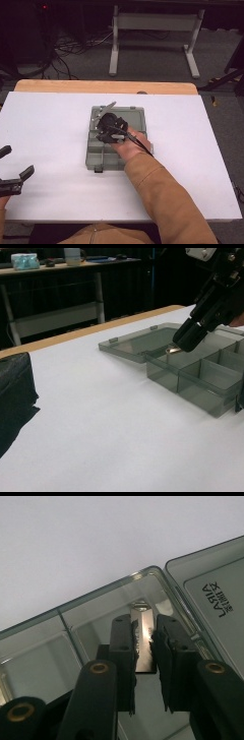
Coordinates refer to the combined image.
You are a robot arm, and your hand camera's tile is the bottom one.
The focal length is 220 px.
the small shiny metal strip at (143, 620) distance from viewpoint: 9.6cm
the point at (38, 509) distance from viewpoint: 18.9cm
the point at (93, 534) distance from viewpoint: 18.6cm
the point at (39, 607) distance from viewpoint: 16.3cm
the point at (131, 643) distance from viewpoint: 8.0cm
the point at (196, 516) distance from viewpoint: 20.1cm
